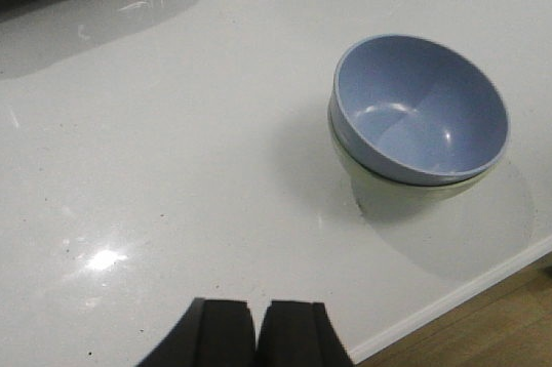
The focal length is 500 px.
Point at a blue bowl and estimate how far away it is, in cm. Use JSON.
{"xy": [417, 113], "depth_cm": 42.3}
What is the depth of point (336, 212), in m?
0.404
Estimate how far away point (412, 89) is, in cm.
42.0
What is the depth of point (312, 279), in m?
0.377
